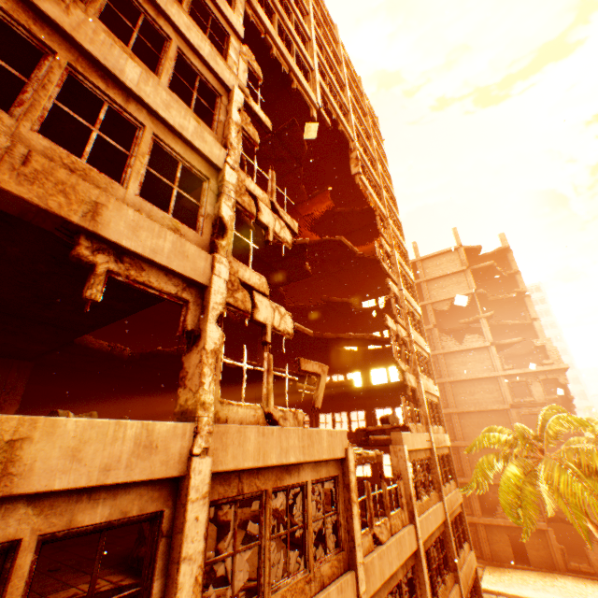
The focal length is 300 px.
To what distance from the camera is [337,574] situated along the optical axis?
6.59 meters

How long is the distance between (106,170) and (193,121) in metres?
2.49

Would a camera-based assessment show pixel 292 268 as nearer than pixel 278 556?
No

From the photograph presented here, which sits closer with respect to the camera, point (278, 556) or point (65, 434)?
point (65, 434)

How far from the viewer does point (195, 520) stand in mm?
4062

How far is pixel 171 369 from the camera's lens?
1272 cm

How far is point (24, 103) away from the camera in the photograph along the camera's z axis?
154 inches

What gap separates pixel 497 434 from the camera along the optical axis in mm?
17156

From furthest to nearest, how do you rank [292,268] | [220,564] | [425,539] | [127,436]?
1. [292,268]
2. [425,539]
3. [220,564]
4. [127,436]

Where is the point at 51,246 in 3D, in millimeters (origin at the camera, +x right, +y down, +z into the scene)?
(-3907, -835, 4727)

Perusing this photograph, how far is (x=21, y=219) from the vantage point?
4.16 m

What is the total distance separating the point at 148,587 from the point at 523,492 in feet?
61.2

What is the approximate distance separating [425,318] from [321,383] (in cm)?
3265

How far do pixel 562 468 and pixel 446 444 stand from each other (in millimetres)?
5770

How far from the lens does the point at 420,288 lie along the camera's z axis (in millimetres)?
39406

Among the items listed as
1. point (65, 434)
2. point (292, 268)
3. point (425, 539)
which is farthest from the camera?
point (292, 268)

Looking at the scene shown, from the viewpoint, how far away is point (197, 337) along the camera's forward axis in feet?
17.2

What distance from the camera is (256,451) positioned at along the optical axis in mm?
5395

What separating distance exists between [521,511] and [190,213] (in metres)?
21.3

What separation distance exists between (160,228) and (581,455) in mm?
20559

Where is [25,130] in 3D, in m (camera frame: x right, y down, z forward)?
(-3.45, -2.13, 3.78)

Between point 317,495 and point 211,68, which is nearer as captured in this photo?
point 211,68

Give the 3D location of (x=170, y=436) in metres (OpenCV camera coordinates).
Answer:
(-1.79, 1.92, 4.16)
